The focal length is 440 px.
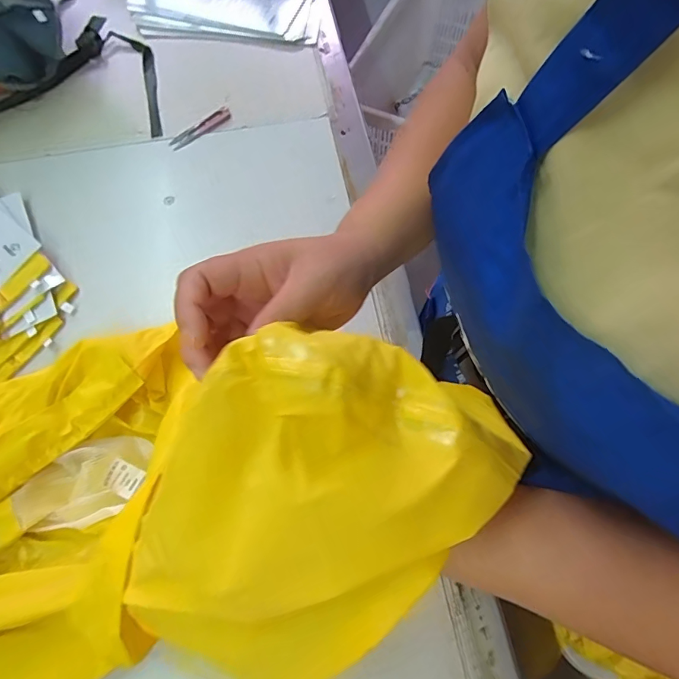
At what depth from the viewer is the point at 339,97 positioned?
0.69m

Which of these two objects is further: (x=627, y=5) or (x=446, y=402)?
(x=446, y=402)

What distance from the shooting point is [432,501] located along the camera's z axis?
197 mm

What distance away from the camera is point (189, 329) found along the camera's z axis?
0.719ft

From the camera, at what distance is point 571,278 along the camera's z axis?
7.03 inches

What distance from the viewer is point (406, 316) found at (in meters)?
0.53

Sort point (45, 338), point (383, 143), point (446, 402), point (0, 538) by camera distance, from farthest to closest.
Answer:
point (383, 143) → point (45, 338) → point (0, 538) → point (446, 402)

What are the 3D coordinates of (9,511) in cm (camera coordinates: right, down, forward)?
(-32.4, 16.9, 42.7)

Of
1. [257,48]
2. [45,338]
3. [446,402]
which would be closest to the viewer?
[446,402]

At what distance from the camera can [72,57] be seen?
2.295ft

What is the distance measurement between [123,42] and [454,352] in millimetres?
773

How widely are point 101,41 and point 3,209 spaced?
36.3cm

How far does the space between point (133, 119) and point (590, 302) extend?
33.05 inches

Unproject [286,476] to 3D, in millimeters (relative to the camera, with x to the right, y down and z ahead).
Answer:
(-23, 61, 194)

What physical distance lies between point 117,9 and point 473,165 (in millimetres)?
1094

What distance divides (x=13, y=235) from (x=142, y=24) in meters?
0.47

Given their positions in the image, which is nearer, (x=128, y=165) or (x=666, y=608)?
(x=666, y=608)

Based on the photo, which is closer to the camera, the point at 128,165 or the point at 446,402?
the point at 446,402

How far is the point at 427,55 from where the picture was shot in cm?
207.3

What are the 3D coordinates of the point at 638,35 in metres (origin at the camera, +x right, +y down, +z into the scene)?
(0.103, -0.104, 0.149)

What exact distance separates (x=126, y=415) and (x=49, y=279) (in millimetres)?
207

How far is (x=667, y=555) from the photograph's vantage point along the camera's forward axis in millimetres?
229

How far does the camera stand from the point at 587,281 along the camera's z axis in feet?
0.57
